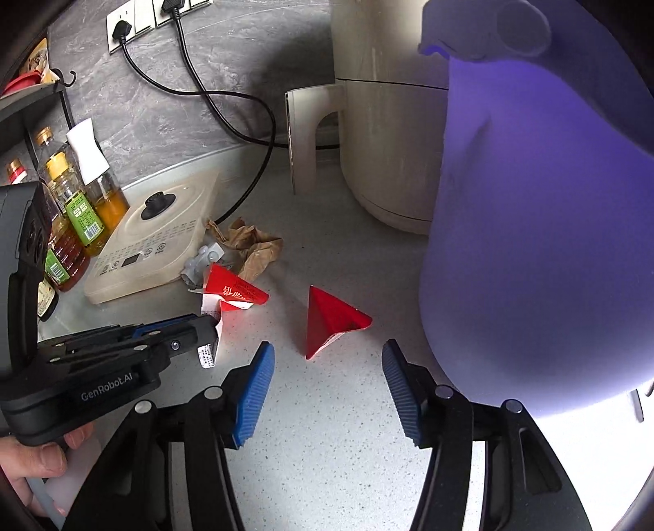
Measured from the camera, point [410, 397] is 7.7 cm away.
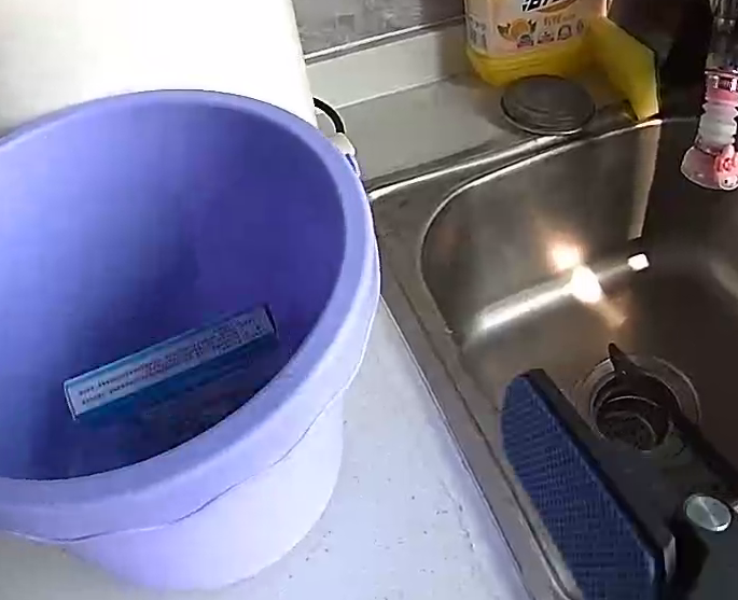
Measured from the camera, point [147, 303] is 36.9 cm away.
